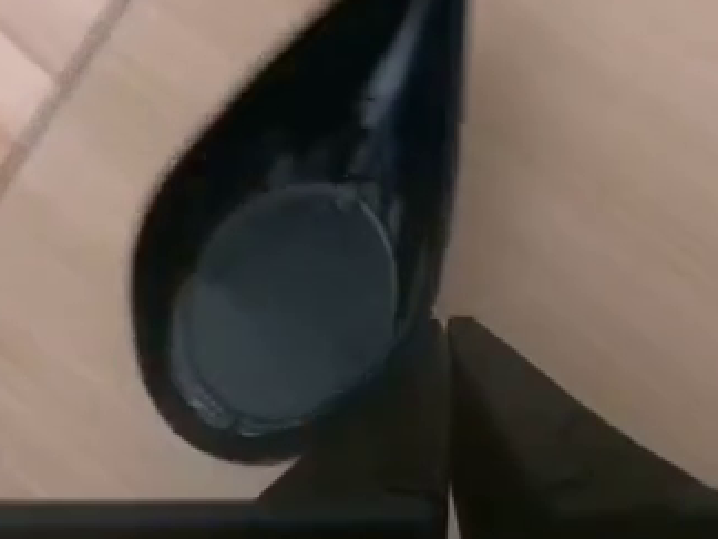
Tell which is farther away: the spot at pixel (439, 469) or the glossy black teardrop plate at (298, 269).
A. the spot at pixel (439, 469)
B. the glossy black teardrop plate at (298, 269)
B. the glossy black teardrop plate at (298, 269)
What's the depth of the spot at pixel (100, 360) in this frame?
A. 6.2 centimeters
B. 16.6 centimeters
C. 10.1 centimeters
B. 16.6 centimeters
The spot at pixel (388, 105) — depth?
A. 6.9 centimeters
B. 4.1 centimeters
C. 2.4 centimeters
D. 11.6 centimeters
D. 11.6 centimeters
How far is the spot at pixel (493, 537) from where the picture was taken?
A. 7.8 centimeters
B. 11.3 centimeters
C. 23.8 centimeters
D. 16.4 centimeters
A. 7.8 centimeters
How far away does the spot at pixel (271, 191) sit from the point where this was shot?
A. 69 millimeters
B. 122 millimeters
B. 122 millimeters
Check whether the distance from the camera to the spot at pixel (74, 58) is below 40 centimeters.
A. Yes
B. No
A. Yes
